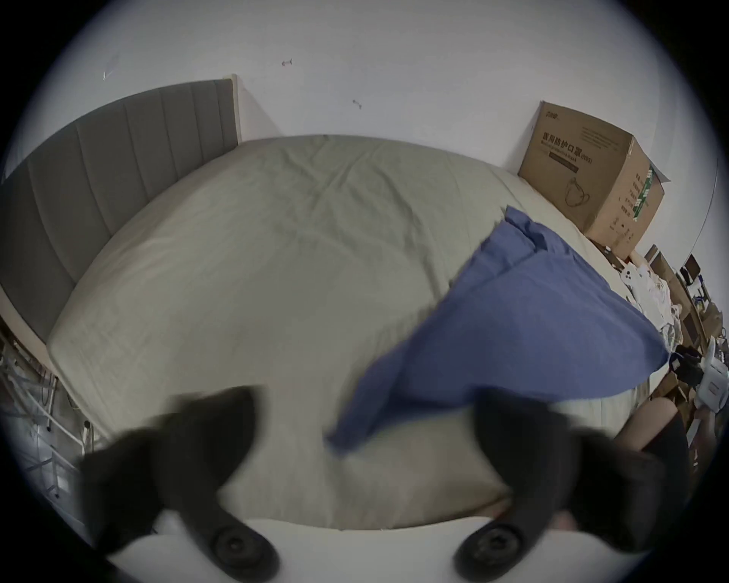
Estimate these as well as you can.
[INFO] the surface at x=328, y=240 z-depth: 28.3 cm
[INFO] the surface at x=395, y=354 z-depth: 18.1 cm
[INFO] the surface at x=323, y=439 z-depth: 13.5 cm
